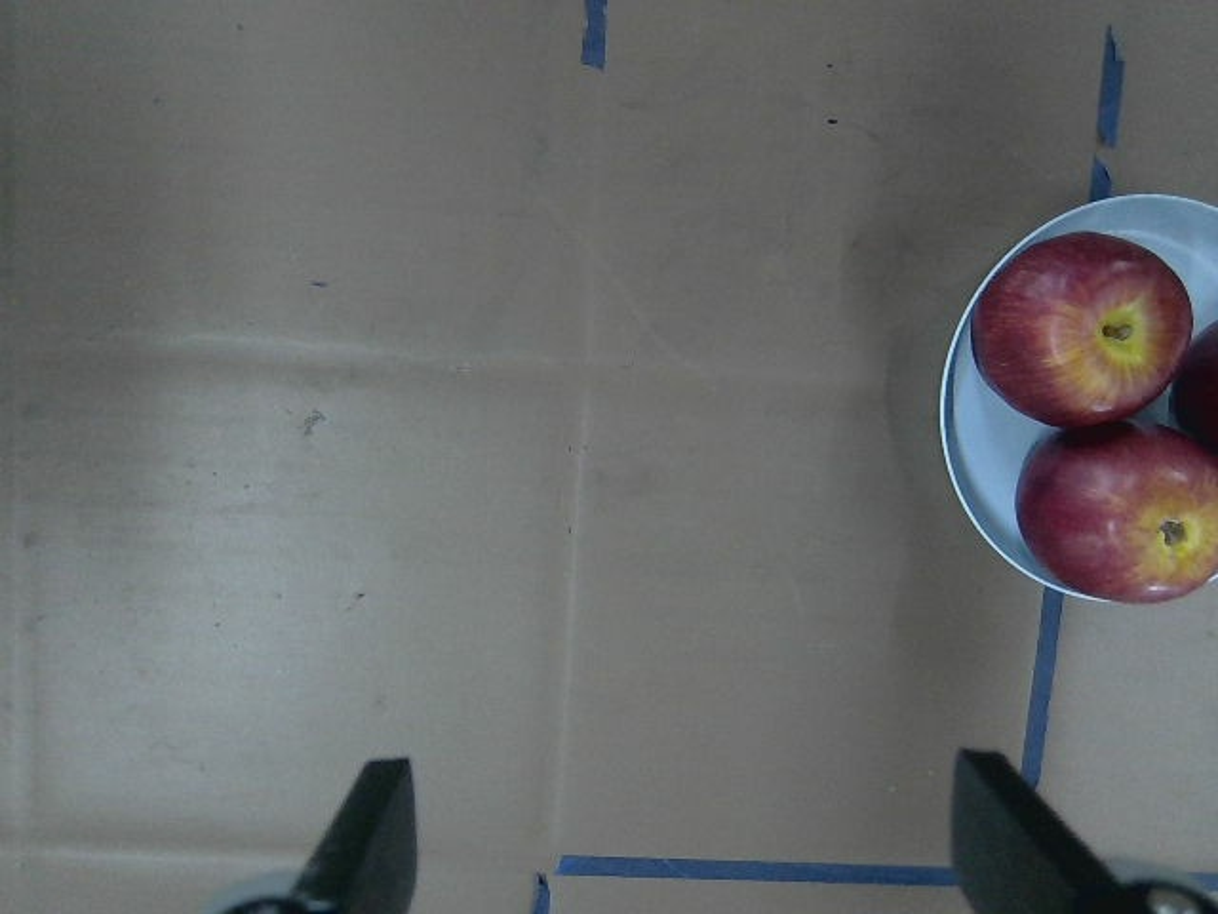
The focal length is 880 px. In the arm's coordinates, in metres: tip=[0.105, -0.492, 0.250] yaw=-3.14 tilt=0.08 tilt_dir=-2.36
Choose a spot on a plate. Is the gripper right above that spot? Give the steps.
Plate: at (986, 437)
Going straight down, the gripper lands at: (612, 559)
Offset right in the image: about 0.173 m
Offset up in the image: about 0.054 m
Image right, in the arm's axes = (cos(yaw), sin(yaw)) = (cos(-3.14), sin(-3.14)) = (-1.000, -0.002)
Image up, in the arm's axes = (-sin(yaw), cos(yaw)) = (0.002, -1.000)
Move = offset right * image right + offset up * image up = 0.173 * (-1.000, -0.002) + 0.054 * (0.002, -1.000) = (-0.173, -0.054) m
Goal = tip + move = (0.105, -0.492) + (-0.173, -0.054) = (-0.068, -0.546) m
Length of the move = sqrt((-0.173)^2 + (-0.054)^2) = 0.181 m
Lined up (within 0.02 m)? 0.181 >= 0.02, so no
